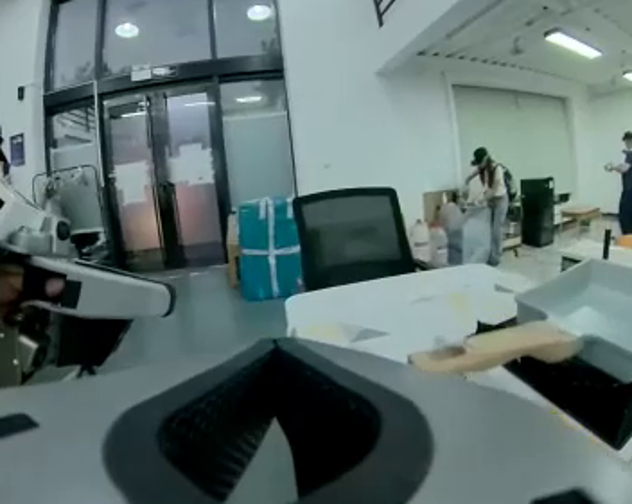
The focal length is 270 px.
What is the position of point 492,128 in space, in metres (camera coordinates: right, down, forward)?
(2.892, -1.857, 3.753)

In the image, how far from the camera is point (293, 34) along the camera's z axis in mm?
2773

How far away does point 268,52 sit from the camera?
2986mm

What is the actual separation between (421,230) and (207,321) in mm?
2621

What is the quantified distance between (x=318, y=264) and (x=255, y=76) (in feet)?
10.427

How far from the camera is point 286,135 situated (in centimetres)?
333.9

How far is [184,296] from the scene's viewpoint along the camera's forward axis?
8.642ft

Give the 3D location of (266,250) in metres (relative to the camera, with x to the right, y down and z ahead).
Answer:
(-0.432, -0.011, 2.374)

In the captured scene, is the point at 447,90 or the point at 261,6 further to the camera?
the point at 447,90

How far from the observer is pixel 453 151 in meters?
3.599

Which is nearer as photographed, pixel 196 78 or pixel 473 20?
pixel 473 20

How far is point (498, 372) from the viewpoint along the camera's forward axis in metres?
0.268

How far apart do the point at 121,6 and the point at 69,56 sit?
1103 millimetres

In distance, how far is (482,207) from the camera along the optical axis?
3.305m

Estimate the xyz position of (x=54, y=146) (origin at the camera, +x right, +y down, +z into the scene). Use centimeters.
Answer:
(-375.9, -141.8, 266.3)

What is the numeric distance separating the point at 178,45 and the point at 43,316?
162.40 inches

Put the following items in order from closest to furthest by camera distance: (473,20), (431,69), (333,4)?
(473,20) → (333,4) → (431,69)

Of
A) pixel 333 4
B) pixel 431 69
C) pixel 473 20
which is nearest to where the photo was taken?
pixel 473 20

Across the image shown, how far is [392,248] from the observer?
46.05 inches

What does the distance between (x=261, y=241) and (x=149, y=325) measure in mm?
1222

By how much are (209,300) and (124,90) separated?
3.030 metres

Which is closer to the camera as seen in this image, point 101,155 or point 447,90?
point 101,155

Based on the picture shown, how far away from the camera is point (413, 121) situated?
132.71 inches
